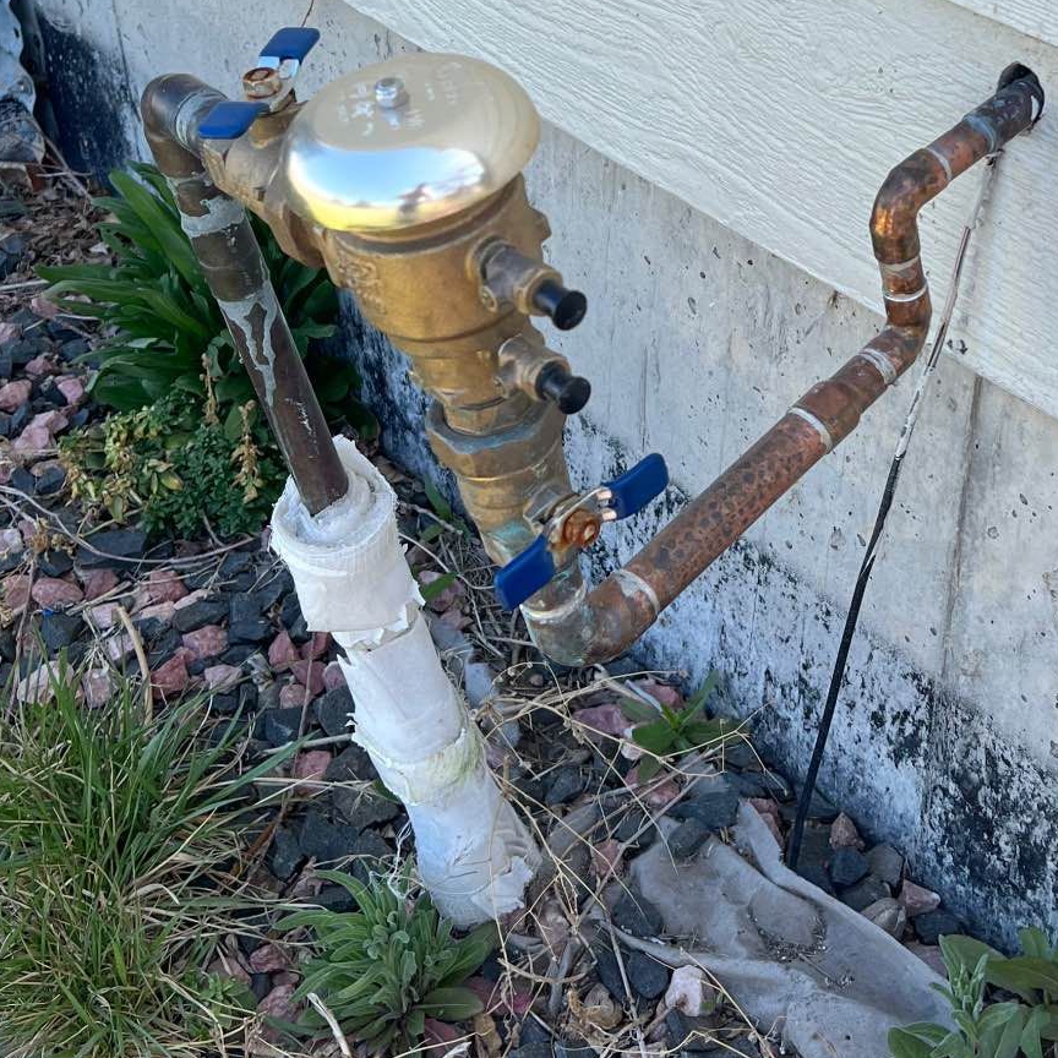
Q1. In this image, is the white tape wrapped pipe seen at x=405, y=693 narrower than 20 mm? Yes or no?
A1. no

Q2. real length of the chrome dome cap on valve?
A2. ~79 mm

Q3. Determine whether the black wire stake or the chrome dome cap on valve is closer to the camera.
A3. the chrome dome cap on valve

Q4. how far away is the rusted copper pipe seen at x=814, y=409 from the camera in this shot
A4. ~947 mm

